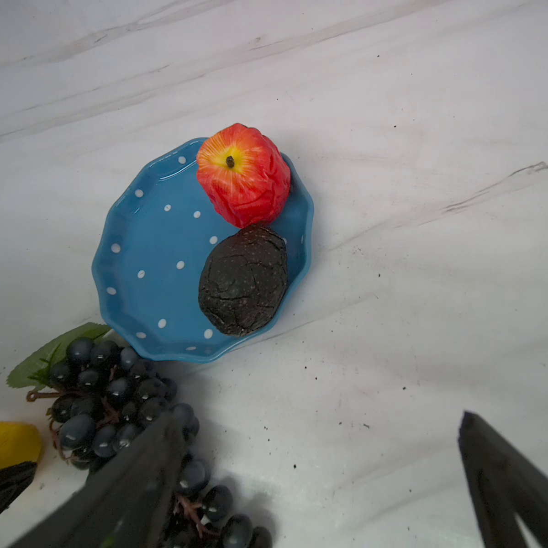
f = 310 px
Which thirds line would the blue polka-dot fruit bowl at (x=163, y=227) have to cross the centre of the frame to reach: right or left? right
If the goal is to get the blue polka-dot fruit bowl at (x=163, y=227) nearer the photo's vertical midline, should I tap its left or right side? left
